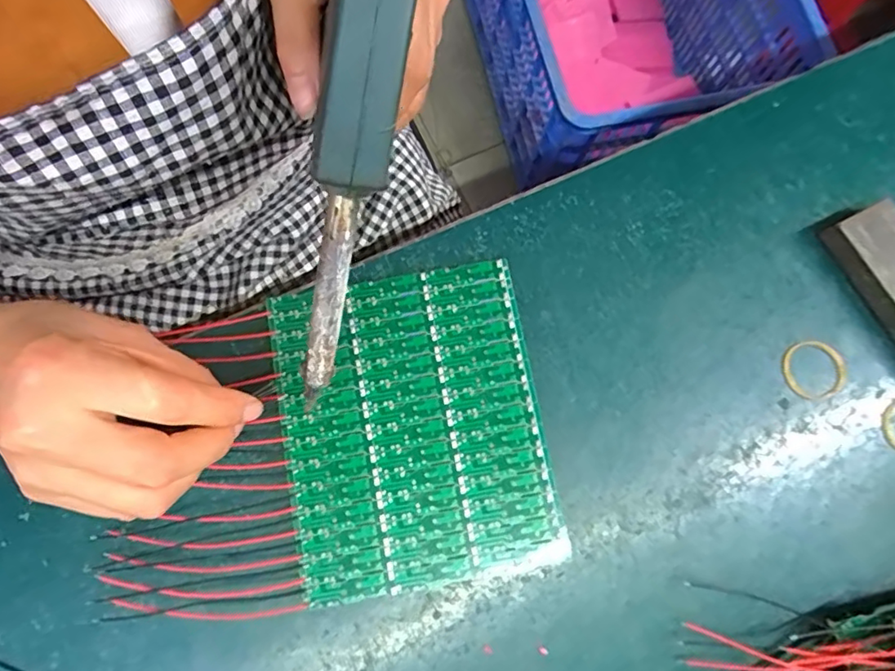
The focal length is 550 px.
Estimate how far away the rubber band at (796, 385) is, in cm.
28.7
